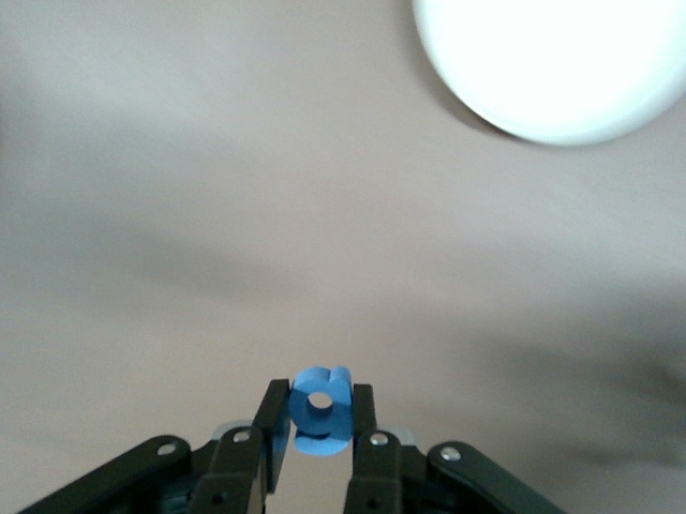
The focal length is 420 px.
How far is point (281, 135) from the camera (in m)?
0.318
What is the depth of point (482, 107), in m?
0.295
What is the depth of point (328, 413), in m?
0.148
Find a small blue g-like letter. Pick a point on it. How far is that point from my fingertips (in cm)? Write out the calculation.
Where the fingertips would meet: pixel (320, 418), depth ≈ 16.4 cm
Small blue g-like letter: pixel (325, 428), depth ≈ 14.6 cm
Forward = object depth - fingertip depth = 14.6 - 16.4 = -1.8 cm
Right of the fingertips ≈ 0.3 cm
Down from the fingertips ≈ -0.3 cm
Straight-line distance = √(forward² + right² + down²) = √((-1.8)² + 0.3² + (-0.3)²) = 1.8 cm
